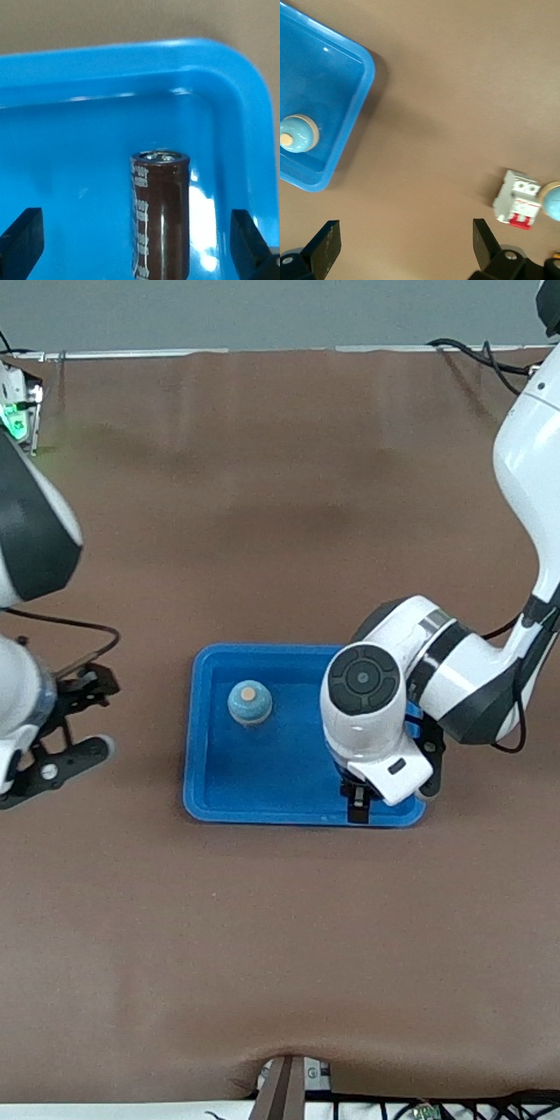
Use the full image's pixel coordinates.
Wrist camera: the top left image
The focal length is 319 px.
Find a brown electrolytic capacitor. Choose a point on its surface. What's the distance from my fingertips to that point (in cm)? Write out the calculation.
Where the fingertips would meet: at (136, 226), depth ≈ 16.4 cm
Brown electrolytic capacitor: at (160, 230), depth ≈ 14.9 cm
Ahead = object depth - fingertip depth = 14.9 - 16.4 = -1.5 cm
Right of the fingertips ≈ 1.2 cm
Down from the fingertips ≈ -0.4 cm
Total distance = √(ahead² + right² + down²) = √((-1.5)² + 1.2² + (-0.4)²) = 2.0 cm
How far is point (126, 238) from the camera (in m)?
0.18
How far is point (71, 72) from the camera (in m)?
0.14
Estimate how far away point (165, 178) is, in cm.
14.7
